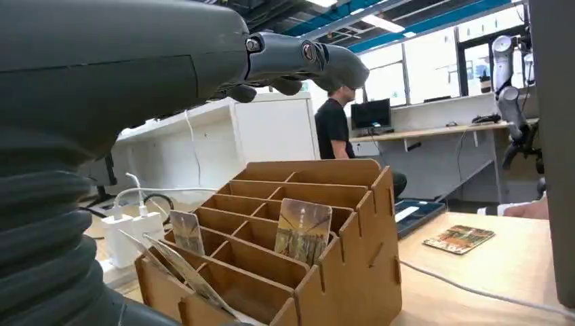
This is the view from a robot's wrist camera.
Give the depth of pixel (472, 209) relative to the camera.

approx. 232.2 cm

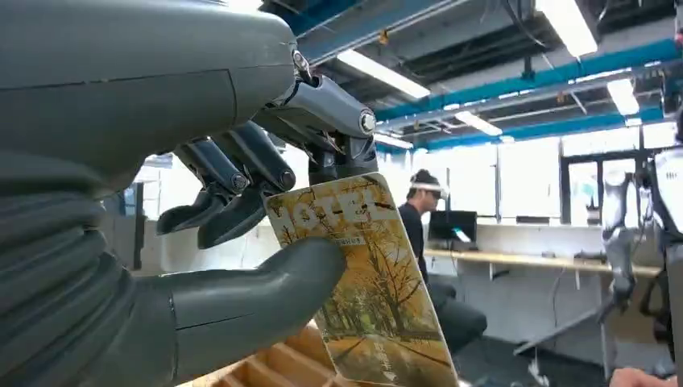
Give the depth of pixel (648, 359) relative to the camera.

approx. 194.7 cm

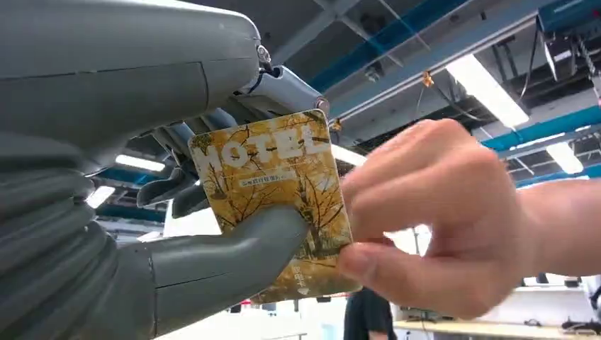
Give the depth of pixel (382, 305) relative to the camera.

approx. 154.6 cm

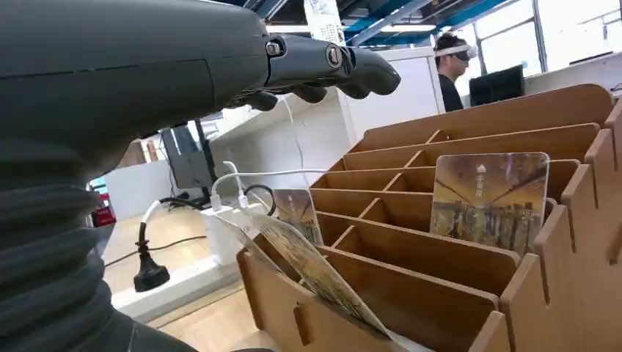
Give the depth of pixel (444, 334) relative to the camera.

approx. 11.3 cm

